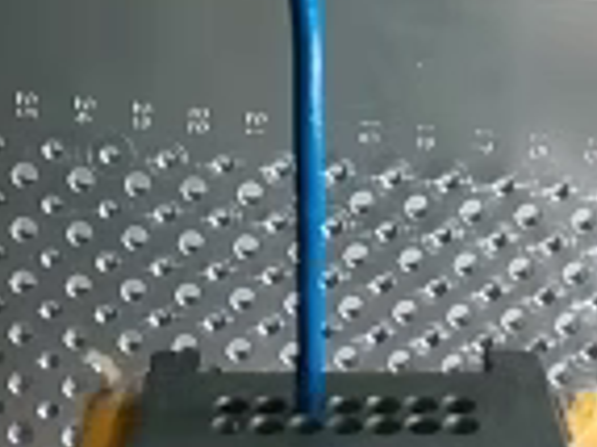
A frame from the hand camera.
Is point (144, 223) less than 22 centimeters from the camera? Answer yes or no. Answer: no
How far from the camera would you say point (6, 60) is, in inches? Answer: 17.1 inches
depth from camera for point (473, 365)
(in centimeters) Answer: 46.6 centimeters
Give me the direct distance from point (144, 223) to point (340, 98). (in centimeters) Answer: 8.3 centimeters
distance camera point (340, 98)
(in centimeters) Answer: 43.8 centimeters
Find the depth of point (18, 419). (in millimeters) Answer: 473 millimeters
